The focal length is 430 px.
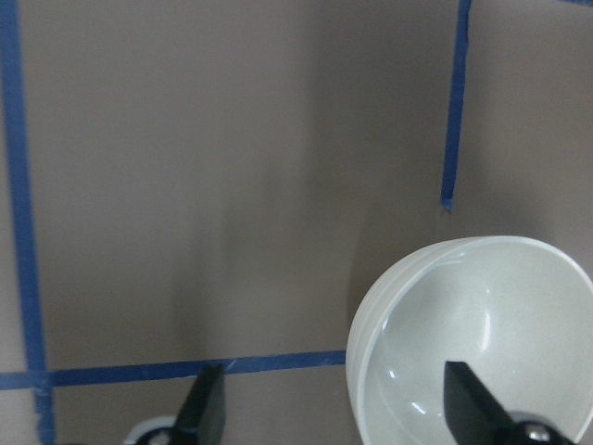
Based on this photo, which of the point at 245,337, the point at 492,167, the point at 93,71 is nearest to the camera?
the point at 93,71

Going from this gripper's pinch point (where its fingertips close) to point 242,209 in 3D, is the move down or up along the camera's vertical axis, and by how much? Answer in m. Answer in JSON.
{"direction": "up", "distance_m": 0.066}

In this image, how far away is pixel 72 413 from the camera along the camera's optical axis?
0.785ft

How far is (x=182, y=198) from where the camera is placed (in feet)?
0.773

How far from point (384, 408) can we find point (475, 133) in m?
0.183

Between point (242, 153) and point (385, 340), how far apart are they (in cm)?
15.0

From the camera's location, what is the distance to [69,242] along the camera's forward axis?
22.5cm

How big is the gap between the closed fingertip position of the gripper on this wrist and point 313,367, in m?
0.116

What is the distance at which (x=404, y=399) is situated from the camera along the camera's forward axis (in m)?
0.287

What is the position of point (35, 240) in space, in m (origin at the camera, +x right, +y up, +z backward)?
(-0.135, -0.008, -0.221)

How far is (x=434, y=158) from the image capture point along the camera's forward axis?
0.270 meters

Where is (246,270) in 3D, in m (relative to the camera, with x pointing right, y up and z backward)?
(-0.030, -0.027, -0.251)

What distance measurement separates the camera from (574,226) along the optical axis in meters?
0.307

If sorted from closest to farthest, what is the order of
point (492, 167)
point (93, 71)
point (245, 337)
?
point (93, 71), point (245, 337), point (492, 167)

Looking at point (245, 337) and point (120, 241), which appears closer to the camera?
point (120, 241)

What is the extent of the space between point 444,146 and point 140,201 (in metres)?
0.184

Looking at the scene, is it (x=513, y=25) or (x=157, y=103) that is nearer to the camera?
(x=157, y=103)

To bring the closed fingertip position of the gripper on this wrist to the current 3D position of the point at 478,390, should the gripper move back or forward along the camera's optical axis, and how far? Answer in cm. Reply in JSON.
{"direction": "back", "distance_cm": 3.4}

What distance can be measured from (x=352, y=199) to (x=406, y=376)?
12.7 centimetres

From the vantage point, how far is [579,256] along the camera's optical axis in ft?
1.027

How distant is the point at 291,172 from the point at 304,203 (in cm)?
2.0

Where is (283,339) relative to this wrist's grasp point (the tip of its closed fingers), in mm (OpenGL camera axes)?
(-22, -13, -103)

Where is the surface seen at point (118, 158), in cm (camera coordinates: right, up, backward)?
(-9.4, 3.5, -22.4)

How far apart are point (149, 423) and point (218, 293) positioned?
8.6 centimetres

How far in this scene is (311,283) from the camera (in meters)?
0.262

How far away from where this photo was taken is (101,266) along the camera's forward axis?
0.231 m
